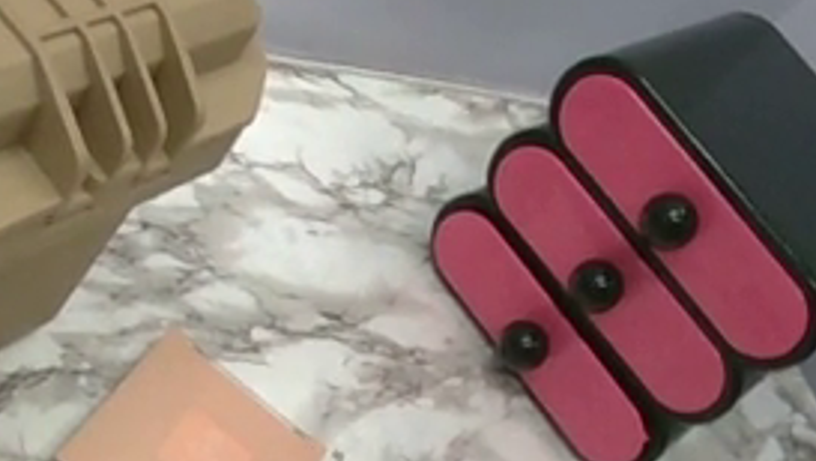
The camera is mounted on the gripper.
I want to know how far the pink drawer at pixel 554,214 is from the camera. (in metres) 0.659 m
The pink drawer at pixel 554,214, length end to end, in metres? 0.188 m
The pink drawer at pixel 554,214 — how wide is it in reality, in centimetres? 4.2 cm
